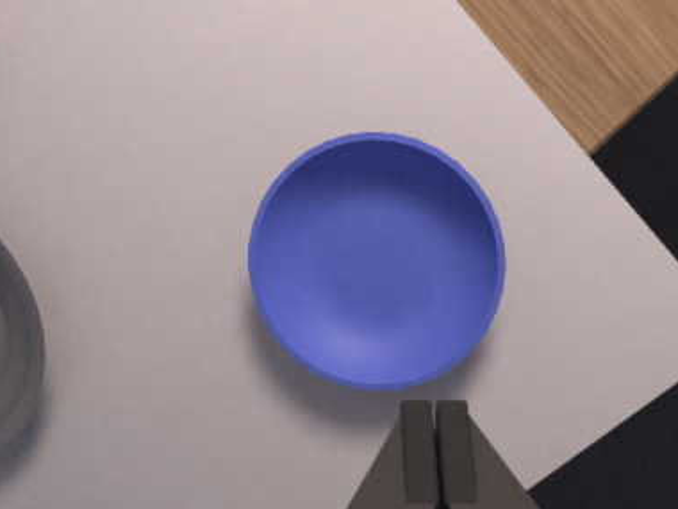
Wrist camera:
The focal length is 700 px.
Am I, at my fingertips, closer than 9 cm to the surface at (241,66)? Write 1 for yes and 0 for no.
0

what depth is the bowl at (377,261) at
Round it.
31 cm

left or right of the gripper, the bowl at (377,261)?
left

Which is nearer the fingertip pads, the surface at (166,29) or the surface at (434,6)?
the surface at (434,6)

